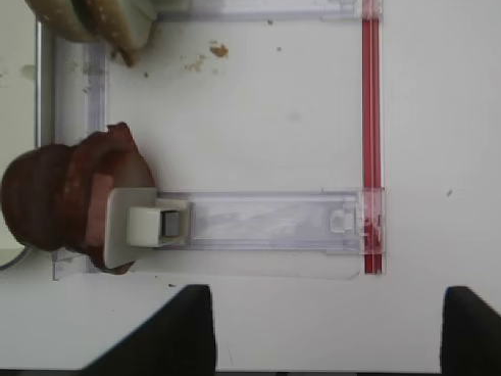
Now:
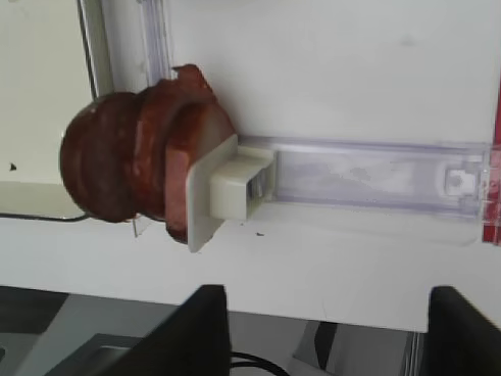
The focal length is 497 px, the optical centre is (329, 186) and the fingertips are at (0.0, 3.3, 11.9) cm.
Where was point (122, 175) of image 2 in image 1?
[52, 206]
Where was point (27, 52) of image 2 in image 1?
out of view
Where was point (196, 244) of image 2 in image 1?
[111, 261]
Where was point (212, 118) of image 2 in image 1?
[135, 160]
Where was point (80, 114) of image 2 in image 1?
[23, 154]
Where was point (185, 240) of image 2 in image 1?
[102, 259]
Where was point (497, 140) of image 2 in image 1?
[366, 185]
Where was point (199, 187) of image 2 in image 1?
[118, 215]
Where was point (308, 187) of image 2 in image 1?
[217, 233]
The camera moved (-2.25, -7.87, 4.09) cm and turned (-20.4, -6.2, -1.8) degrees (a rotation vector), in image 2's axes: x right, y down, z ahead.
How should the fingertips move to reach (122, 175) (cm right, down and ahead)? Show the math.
In image 1: (52, 206)
Lens distortion: small
With the camera's turn undone = (52, 206) rotated by (20.4, 6.2, 1.8) degrees = (109, 19)
Disparity in y = 19 − 175 = -156 px
Pixels from centre = 19 − 186 = -167 px
Depth = (focal length × move down − pixels from centre × move ahead) / disparity = (497 × (-7.87) − (-167) × 4.09) / (-156) = (-3911.39 − (-683.03)) / (-156) = -3228.36 / (-156) = 20.7 cm
Right of the camera = (x − centre x) × depth / focal length = (122 − 329) × 20.7 / 497 = -8.6 cm
Down from the camera = (y − centre y) × depth / focal length = (175 − 186) × 20.7 / 497 = -0.5 cm
From the fingertips = (right, down, depth) − fingertips = (-8.6, -0.5, 20.7) − (0.0, 3.3, 11.9) = (-8.6, -3.8, 8.8) cm
Would the fingertips close on that exact spot? no
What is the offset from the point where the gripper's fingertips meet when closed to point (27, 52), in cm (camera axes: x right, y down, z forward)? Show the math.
In image 1: out of view, so can't triangulate
Depth ≈ 25.1 cm
Right of the camera ≈ -15.1 cm
Down from the camera ≈ -6.7 cm
From the fingertips = (right, down, depth) − fingertips = (-15.1, -6.7, 25.1) − (0.0, 3.3, 11.9) = (-15.1, -10.0, 13.2) cm
Would the fingertips close on that exact spot? no
